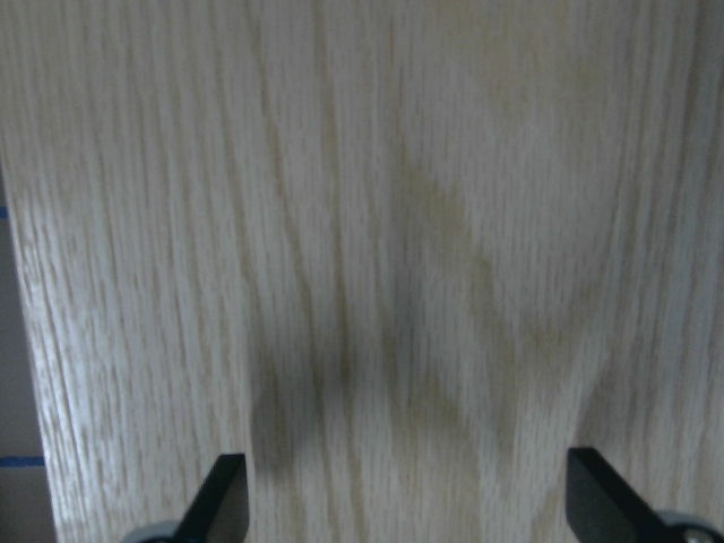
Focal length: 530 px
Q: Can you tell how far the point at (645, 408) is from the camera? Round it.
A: 17 cm
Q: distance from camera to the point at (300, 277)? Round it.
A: 16 cm
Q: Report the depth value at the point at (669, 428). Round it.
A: 17 cm
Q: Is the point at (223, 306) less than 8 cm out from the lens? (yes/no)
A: no
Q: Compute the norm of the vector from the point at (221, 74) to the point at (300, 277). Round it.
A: 6 cm
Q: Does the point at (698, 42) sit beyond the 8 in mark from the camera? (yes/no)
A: no
